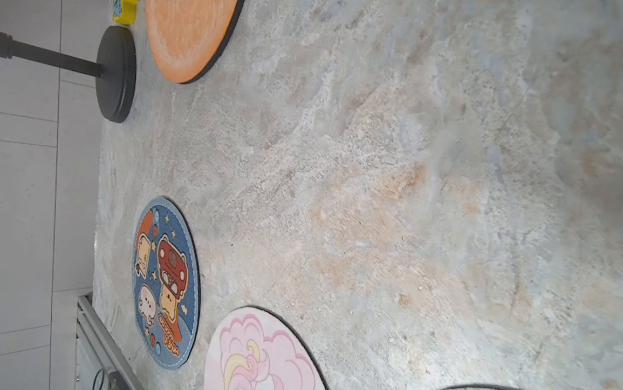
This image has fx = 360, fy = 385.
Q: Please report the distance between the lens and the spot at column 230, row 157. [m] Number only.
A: 0.33
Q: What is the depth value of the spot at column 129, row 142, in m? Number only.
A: 0.53
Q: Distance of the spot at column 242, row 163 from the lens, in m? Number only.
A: 0.32
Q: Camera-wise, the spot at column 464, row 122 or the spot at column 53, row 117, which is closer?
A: spot at column 464, row 122
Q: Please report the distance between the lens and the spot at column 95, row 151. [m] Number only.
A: 0.69
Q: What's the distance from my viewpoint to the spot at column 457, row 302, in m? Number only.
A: 0.17
